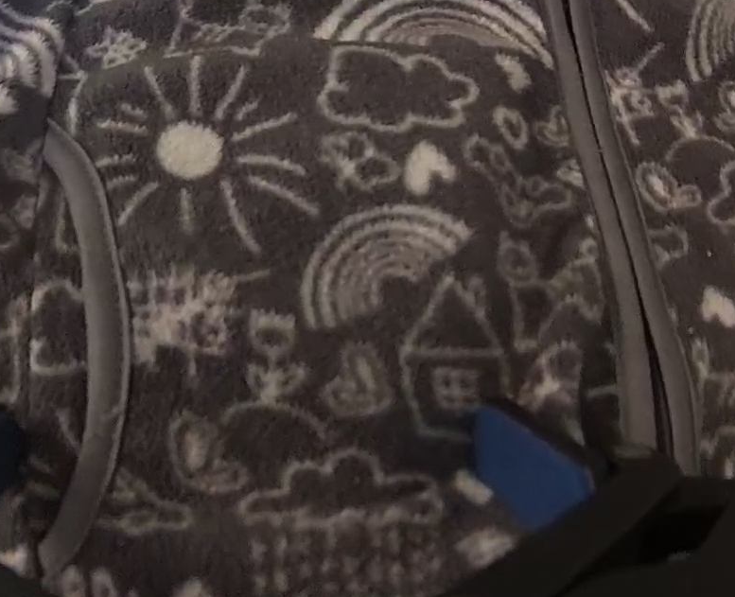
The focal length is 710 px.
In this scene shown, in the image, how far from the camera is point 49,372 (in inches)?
5.73

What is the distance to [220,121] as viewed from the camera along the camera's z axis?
6.90 inches

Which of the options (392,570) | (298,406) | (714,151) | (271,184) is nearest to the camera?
(392,570)

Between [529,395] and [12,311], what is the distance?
0.392ft

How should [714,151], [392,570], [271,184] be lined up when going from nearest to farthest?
1. [392,570]
2. [271,184]
3. [714,151]

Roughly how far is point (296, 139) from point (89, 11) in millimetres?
78

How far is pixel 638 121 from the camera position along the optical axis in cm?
19.5

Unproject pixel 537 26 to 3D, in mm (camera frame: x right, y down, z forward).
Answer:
(54, -81, 200)

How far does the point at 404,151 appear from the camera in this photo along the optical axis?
0.174 metres

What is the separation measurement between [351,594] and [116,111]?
0.423ft

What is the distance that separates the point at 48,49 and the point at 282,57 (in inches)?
2.63

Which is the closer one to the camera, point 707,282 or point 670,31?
point 707,282

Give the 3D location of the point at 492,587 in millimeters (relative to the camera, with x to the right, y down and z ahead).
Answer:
(14, 31, 71)

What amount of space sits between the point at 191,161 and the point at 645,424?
0.418 feet

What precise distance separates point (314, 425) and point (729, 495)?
0.086m

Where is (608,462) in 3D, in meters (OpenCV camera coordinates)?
(0.039, 0.026, 0.106)

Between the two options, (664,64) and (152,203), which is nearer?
(152,203)

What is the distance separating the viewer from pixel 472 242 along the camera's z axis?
167 millimetres

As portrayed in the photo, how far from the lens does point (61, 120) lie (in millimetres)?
169

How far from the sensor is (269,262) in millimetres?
160

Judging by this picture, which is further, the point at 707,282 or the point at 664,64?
the point at 664,64

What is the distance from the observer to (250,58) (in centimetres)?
18.0

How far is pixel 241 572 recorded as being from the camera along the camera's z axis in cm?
12.3
